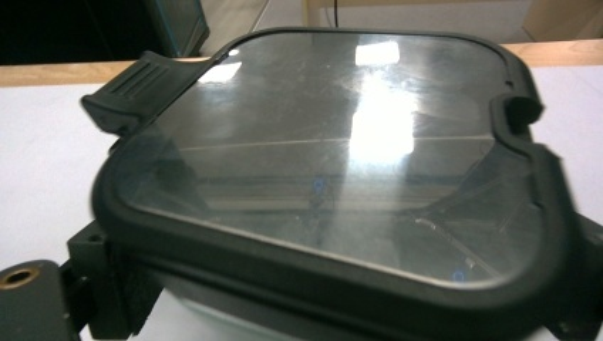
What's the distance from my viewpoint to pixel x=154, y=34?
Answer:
Around 1.337 m
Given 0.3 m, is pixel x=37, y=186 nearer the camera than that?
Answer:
Yes
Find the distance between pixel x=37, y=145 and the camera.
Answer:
Around 0.206 m
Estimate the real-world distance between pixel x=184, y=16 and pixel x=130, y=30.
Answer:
Around 0.284 m
